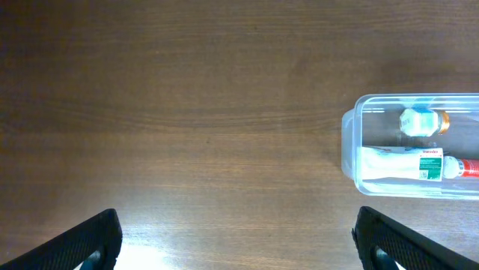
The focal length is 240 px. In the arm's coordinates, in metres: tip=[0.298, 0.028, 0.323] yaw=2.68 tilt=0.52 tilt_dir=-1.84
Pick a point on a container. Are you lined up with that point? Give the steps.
Container: at (371, 122)
Where the gripper would land: (260, 165)
Gap right in the picture ≈ 0.188 m
Gap up in the picture ≈ 0.075 m
Picture right, in the arm's axes = (cos(yaw), sin(yaw)) = (cos(2.68), sin(2.68)) = (-0.895, 0.445)
Picture up, in the arm's axes = (-sin(yaw), cos(yaw)) = (-0.445, -0.895)
Move = gap right · picture right + gap up · picture up = 0.188 · (-0.895, 0.445) + 0.075 · (-0.445, -0.895) = (-0.202, 0.017) m
Target = tip + move = (0.298, 0.028) + (-0.202, 0.017) = (0.096, 0.045) m
Distance to move = √((-0.202)² + 0.017²) = 0.203 m
Lined up (within 0.02 m)? 0.203 ≥ 0.02, so no
